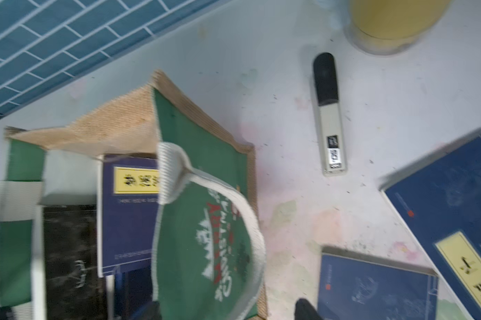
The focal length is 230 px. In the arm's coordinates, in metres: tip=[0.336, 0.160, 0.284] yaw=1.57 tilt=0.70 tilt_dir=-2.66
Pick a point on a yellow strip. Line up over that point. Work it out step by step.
Yellow strip: at (136, 181)
Spot straight below the gripper: (289, 236)
Gap right in the image ≈ -0.166 m
Gap up in the image ≈ 0.068 m
Image right, in the arm's axes = (cos(yaw), sin(yaw)) = (cos(1.57), sin(1.57)) = (0.001, 1.000)
Image up, in the arm's axes = (-sin(yaw), cos(yaw)) = (-1.000, 0.001)
Move = gap right × image right + gap up × image up = -0.166 × (0.001, 1.000) + 0.068 × (-1.000, 0.001) = (-0.068, -0.166) m
Target = tip + move = (0.336, 0.160) + (-0.068, -0.166) = (0.268, -0.006) m
Distance to move = √((-0.068)² + (-0.166)²) = 0.179 m
Lined up before the move (within 0.02 m)? 0.179 ≥ 0.02, so no
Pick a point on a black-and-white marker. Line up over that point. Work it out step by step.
Black-and-white marker: at (329, 115)
Spot straight below the gripper: (289, 236)
Gap right in the image ≈ 0.062 m
Gap up in the image ≈ 0.152 m
Image right, in the arm's axes = (cos(yaw), sin(yaw)) = (cos(1.57), sin(1.57)) = (0.001, 1.000)
Image up, in the arm's axes = (-sin(yaw), cos(yaw)) = (-1.000, 0.001)
Move = gap right × image right + gap up × image up = 0.062 × (0.001, 1.000) + 0.152 × (-1.000, 0.001) = (-0.152, 0.062) m
Target = tip + move = (0.336, 0.160) + (-0.152, 0.062) = (0.184, 0.222) m
Distance to move = √((-0.152)² + 0.062²) = 0.164 m
Lined up before the move (within 0.02 m)? 0.164 ≥ 0.02, so no
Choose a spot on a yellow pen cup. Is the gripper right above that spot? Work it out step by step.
Yellow pen cup: at (398, 0)
Spot straight below the gripper: (289, 236)
Gap right in the image ≈ 0.125 m
Gap up in the image ≈ 0.231 m
Image right, in the arm's axes = (cos(yaw), sin(yaw)) = (cos(1.57), sin(1.57)) = (0.001, 1.000)
Image up, in the arm's axes = (-sin(yaw), cos(yaw)) = (-1.000, 0.001)
Move = gap right × image right + gap up × image up = 0.125 × (0.001, 1.000) + 0.231 × (-1.000, 0.001) = (-0.231, 0.125) m
Target = tip + move = (0.336, 0.160) + (-0.231, 0.125) = (0.105, 0.285) m
Distance to move = √((-0.231)² + 0.125²) = 0.263 m
Lined up (within 0.02 m)? 0.263 ≥ 0.02, so no
